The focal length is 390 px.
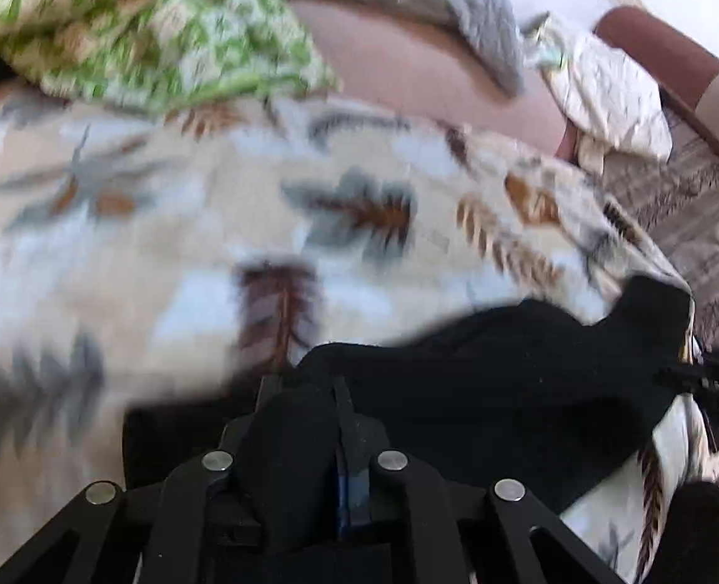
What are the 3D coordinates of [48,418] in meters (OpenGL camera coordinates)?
(-0.143, -0.061, -0.130)

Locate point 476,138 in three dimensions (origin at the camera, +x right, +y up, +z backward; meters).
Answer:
(0.209, 0.260, -0.607)

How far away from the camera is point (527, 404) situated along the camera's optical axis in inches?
9.03

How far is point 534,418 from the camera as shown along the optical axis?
0.752 ft

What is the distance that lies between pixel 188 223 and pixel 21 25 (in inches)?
10.43

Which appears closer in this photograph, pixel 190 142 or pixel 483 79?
pixel 190 142

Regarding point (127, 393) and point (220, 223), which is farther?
point (220, 223)

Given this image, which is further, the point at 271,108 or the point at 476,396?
the point at 271,108

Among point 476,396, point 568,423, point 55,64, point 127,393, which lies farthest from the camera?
point 55,64

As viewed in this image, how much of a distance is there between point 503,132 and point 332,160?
1.525 ft

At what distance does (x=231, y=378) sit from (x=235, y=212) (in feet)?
0.447

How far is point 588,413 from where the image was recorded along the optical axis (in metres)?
0.240

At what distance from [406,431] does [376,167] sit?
11.87 inches

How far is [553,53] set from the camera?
60.9cm

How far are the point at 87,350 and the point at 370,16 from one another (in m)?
0.575

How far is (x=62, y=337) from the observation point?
0.506 ft

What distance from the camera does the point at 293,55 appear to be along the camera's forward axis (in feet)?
1.281

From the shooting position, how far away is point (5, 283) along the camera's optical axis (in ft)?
0.511

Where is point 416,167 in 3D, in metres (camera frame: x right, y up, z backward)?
(0.071, 0.147, -0.438)

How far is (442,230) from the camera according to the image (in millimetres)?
375

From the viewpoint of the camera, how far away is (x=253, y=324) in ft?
0.721

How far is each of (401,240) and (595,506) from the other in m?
0.279

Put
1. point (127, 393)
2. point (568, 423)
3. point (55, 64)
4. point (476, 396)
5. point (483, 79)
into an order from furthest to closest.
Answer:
point (483, 79) > point (55, 64) > point (568, 423) > point (476, 396) > point (127, 393)
